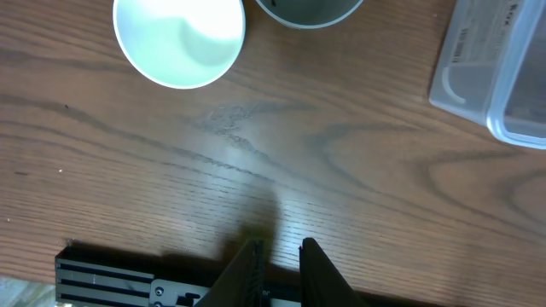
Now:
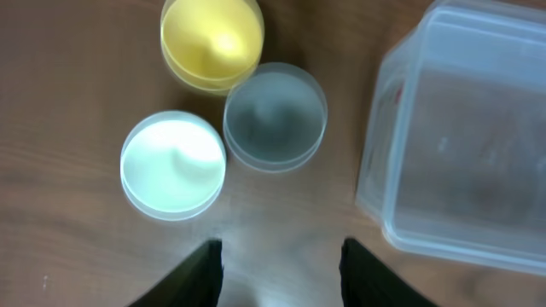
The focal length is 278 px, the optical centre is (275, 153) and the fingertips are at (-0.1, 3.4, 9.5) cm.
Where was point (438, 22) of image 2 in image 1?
out of view
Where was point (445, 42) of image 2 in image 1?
out of view
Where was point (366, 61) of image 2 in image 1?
out of view
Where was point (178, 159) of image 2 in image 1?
[187, 32]
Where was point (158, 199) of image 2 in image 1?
[160, 72]
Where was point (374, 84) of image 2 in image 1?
out of view
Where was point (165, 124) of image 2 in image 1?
out of view
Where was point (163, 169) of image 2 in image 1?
[167, 41]
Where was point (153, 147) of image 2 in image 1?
[155, 13]
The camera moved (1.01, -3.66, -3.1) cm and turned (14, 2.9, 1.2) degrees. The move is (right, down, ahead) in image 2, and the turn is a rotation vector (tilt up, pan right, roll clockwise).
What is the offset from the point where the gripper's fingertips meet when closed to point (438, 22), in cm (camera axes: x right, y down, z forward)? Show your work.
In image 1: out of view, so can't triangulate
Depth ≈ 20.0 cm
Right of the camera ≈ 11.9 cm
Down from the camera ≈ -9.6 cm
From the fingertips = (right, down, depth) - fingertips = (11.9, -9.6, 20.0) - (-0.1, 3.4, 9.5) = (12.0, -13.0, 10.5) cm
Between the fingers? no
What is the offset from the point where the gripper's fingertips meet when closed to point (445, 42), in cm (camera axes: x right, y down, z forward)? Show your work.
In image 1: out of view, so can't triangulate
Depth ≈ 24.9 cm
Right of the camera ≈ 15.5 cm
Down from the camera ≈ -10.1 cm
From the fingertips = (right, down, depth) - fingertips = (15.5, -10.1, 24.9) - (-0.1, 3.4, 9.5) = (15.6, -13.5, 15.4) cm
Between the fingers? no
